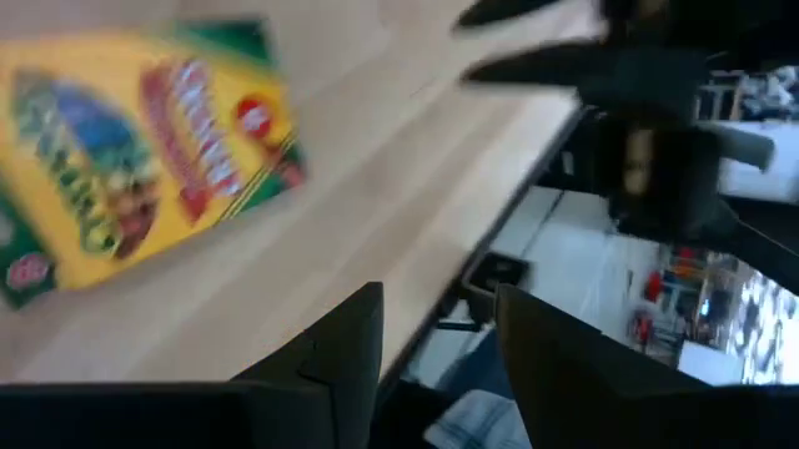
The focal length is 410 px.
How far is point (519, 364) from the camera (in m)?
0.089
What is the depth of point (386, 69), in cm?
23.1
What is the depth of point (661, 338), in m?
4.616
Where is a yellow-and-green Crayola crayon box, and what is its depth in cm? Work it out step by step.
Location: (147, 145)
Opposite edges: (116, 32), (172, 245)
Span in the image = sqrt((172 - 116)^2 + (245 - 32)^2) = 220 px
Real span ≈ 7.2 cm
Distance = focal length * real span / span in the image = 410 * 7.2 / 220 = 13.4 cm
